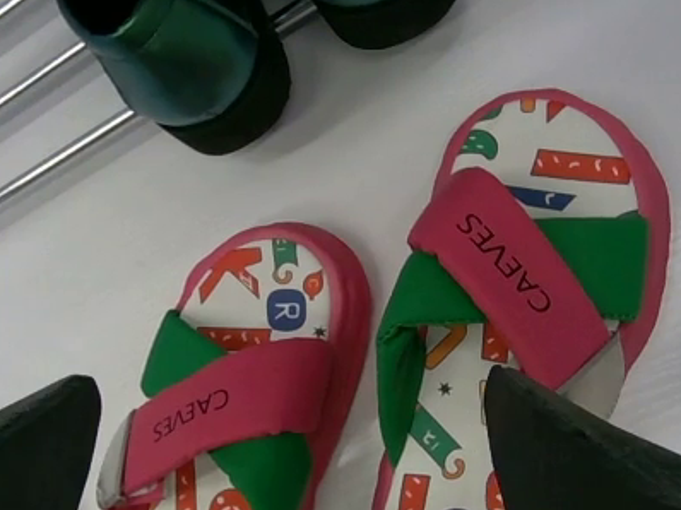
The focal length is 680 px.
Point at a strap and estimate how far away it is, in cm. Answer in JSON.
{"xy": [474, 228], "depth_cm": 26.1}
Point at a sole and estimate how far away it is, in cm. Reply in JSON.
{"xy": [396, 21], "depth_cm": 32.7}
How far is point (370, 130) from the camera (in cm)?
36.8
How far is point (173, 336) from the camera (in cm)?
35.0
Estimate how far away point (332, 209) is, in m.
0.372
